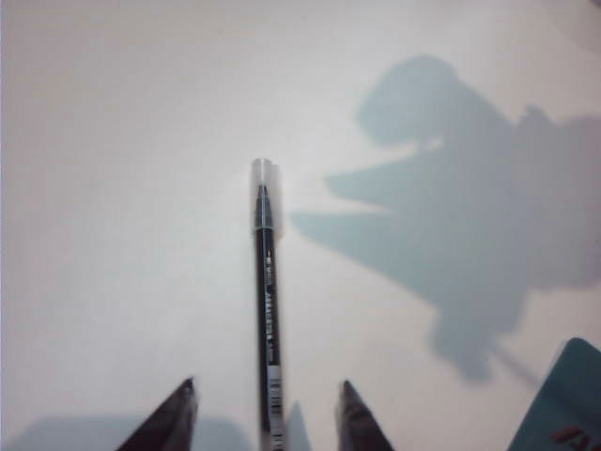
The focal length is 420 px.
The left-right offset of the pen at column 265, row 311 with respect to the end effector is 0.7 centimeters left.
To be level with the pen at column 265, row 311, the gripper must still advance 5.8 centimeters.
